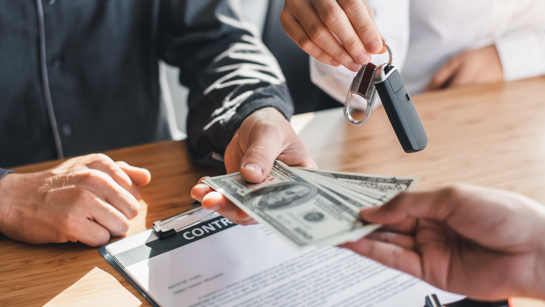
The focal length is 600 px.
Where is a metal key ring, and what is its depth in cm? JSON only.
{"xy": [368, 101], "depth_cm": 57.0}
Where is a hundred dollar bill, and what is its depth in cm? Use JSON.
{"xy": [294, 207], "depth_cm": 50.9}
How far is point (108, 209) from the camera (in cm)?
57.0
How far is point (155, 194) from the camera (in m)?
0.643
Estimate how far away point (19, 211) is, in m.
0.566
